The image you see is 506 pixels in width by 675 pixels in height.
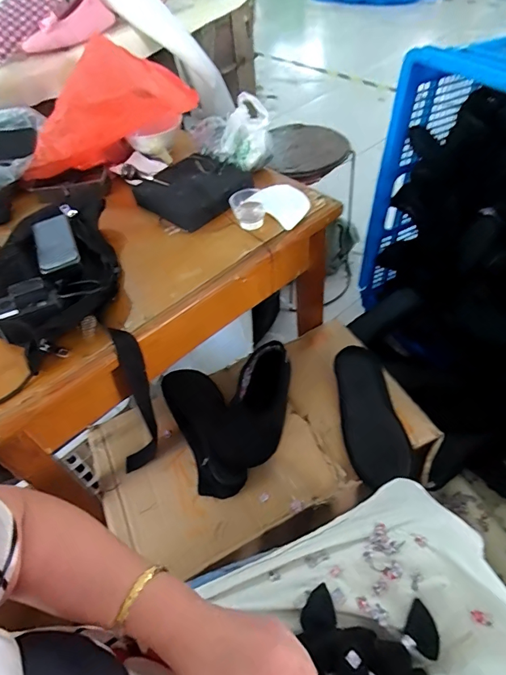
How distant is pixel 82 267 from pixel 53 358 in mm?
130

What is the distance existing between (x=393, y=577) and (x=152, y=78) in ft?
2.568

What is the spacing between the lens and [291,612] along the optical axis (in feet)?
1.402

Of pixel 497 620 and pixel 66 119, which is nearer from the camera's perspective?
pixel 497 620

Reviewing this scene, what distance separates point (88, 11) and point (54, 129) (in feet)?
1.243

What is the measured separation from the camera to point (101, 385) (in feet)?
1.747

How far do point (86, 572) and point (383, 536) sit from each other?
306mm

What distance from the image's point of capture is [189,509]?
660 millimetres

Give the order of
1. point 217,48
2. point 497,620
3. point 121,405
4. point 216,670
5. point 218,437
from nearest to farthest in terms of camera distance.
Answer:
point 216,670
point 497,620
point 218,437
point 121,405
point 217,48

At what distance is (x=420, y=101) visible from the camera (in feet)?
2.804

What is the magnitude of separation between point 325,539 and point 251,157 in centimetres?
59.5

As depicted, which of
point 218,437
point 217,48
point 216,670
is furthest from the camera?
point 217,48

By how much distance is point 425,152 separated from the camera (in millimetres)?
927

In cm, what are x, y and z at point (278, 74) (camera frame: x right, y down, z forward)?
(14.6, -148.9, 235.9)

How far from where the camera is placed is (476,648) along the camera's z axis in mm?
405

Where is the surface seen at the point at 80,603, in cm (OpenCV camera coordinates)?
(-13.8, 21.4, 33.5)

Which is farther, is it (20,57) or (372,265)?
(372,265)

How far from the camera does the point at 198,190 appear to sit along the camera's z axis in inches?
27.09

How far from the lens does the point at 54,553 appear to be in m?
0.346

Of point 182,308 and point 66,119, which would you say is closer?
point 182,308

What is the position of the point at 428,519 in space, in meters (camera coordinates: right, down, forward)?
(0.202, 0.210, 0.481)

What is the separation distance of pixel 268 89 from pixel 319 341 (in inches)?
77.49

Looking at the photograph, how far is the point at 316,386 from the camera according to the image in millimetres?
763
